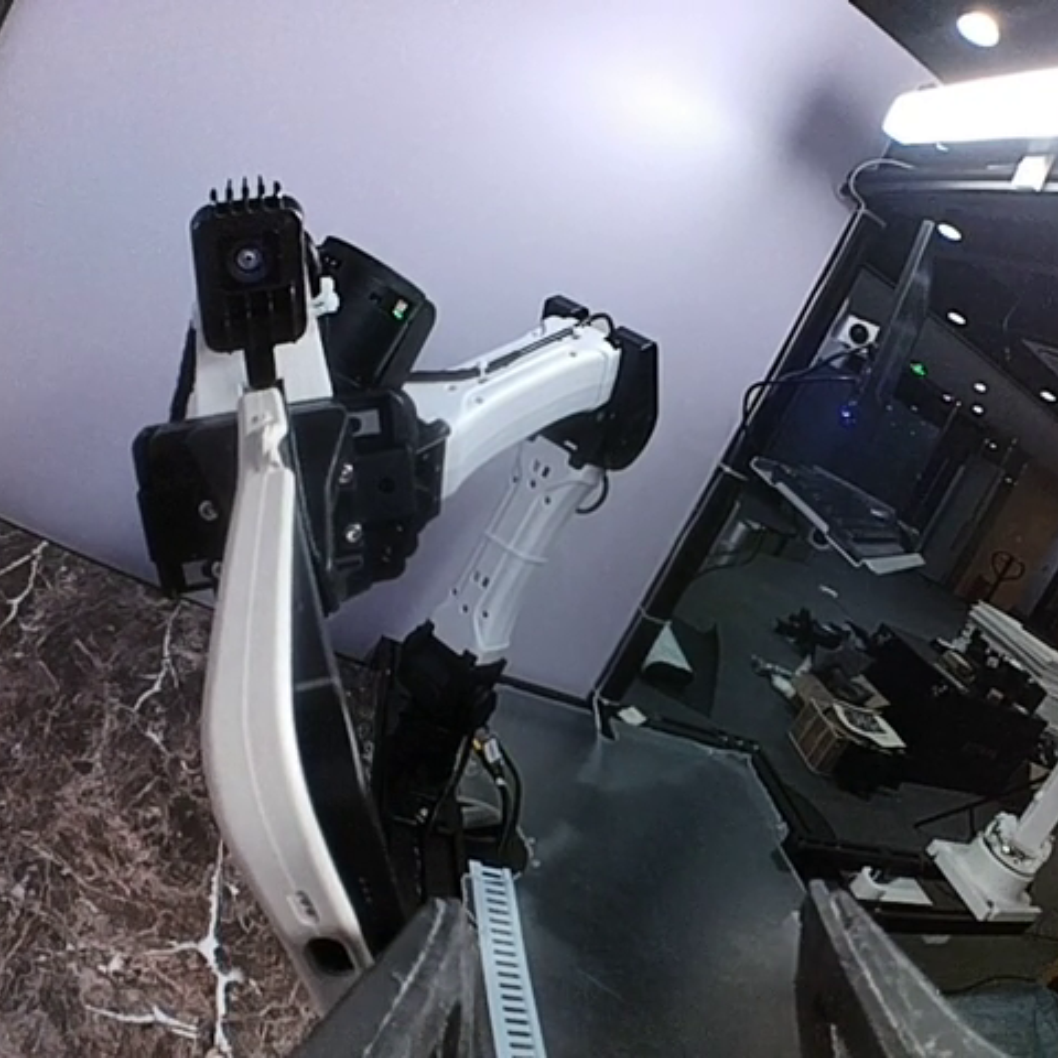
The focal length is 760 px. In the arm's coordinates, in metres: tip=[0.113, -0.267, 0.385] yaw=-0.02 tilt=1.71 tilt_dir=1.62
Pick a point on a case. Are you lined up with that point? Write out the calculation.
Case: pixel (263, 728)
Where the gripper would land, going straight down: below the picture
Error right in the picture ≈ -0.055 m
Error up in the picture ≈ 0.000 m
Picture right, in the arm's axes = (cos(yaw), sin(yaw)) = (cos(-0.02), sin(-0.02)) = (1.000, -0.020)
Picture up, in the arm's axes = (-sin(yaw), cos(yaw)) = (0.020, 1.000)
Move = error right · picture right + error up · picture up = -0.055 · (1.000, -0.020) + 0.000 · (0.020, 1.000) = (-0.055, 0.001) m
New position = tip + move = (0.113, -0.267) + (-0.055, 0.001) = (0.058, -0.266) m
Distance to move = √((-0.055)² + 0.001²) = 0.055 m
Lined up (within 0.02 m)? 0.055 ≥ 0.02, so no
